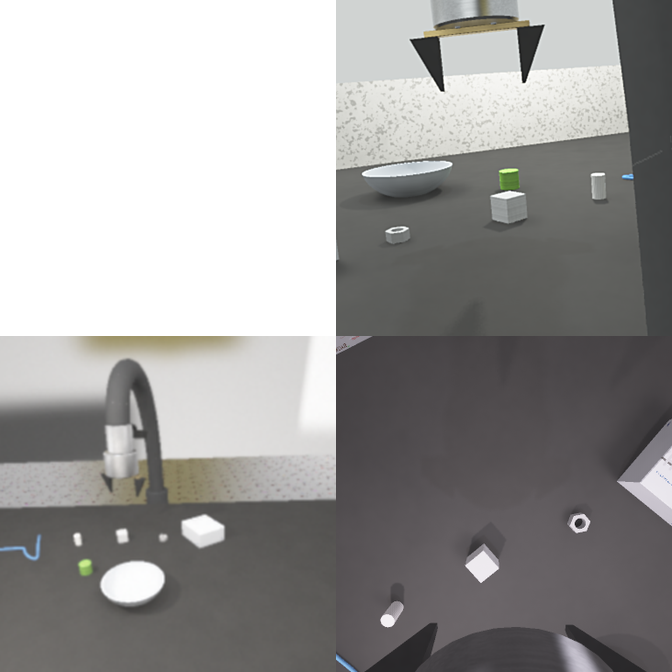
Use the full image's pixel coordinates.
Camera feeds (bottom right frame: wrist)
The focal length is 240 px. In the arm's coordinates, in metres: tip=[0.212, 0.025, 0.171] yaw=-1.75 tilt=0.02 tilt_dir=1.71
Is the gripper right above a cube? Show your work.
Cube: at (482, 563)
Going straight down, the gripper lands at: (495, 552)
Gap right in the picture: about -0.015 m
Gap up in the picture: about -0.004 m
Picture right, in the arm's axes = (cos(yaw), sin(yaw)) = (cos(-1.75), sin(-1.75)) = (-0.178, -0.984)
Picture up, in the arm's axes = (-sin(yaw), cos(yaw)) = (0.984, -0.178)
Move = gap right * picture right + gap up * picture up = -0.015 * (-0.178, -0.984) + (-0.004) * (0.984, -0.178) = (-0.001, 0.015) m
Goal = tip + move = (0.212, 0.025) + (-0.001, 0.015) = (0.211, 0.040) m
Length of the move = sqrt((-0.001)^2 + 0.015^2) = 0.015 m
Lined up (within 0.02 m)? 0.015 < 0.02, so yes
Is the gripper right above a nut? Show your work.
Nut: at (582, 526)
Going straight down, the gripper lands at: (495, 552)
Gap right in the picture: about 0.096 m
Gap up in the picture: about 0.034 m
Picture right, in the arm's axes = (cos(yaw), sin(yaw)) = (cos(-1.75), sin(-1.75)) = (-0.178, -0.984)
Picture up, in the arm's axes = (-sin(yaw), cos(yaw)) = (0.984, -0.178)
Move = gap right * picture right + gap up * picture up = 0.096 * (-0.178, -0.984) + 0.034 * (0.984, -0.178) = (0.016, -0.101) m
Goal = tip + move = (0.212, 0.025) + (0.016, -0.101) = (0.228, -0.076) m
Length of the move = sqrt(0.016^2 + (-0.101)^2) = 0.102 m
Lined up (within 0.02 m)? 0.102 >= 0.02, so no
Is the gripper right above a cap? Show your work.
Cap: at (392, 614)
Going straight down, the gripper lands at: (495, 552)
Gap right in the picture: about -0.114 m
Gap up in the picture: about -0.066 m
Picture right, in the arm's axes = (cos(yaw), sin(yaw)) = (cos(-1.75), sin(-1.75)) = (-0.178, -0.984)
Picture up, in the arm's axes = (-sin(yaw), cos(yaw)) = (0.984, -0.178)
Move = gap right * picture right + gap up * picture up = -0.114 * (-0.178, -0.984) + (-0.066) * (0.984, -0.178) = (-0.045, 0.124) m
Goal = tip + move = (0.212, 0.025) + (-0.045, 0.124) = (0.167, 0.149) m
Length of the move = sqrt((-0.045)^2 + 0.124^2) = 0.132 m
Lined up (within 0.02 m)? 0.132 >= 0.02, so no
